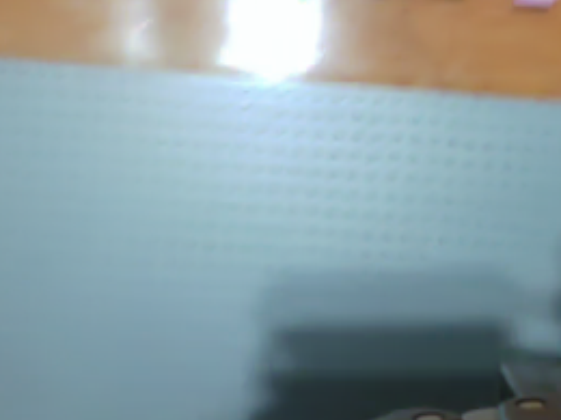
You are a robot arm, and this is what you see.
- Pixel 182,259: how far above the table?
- Approx. 0.0 inches.
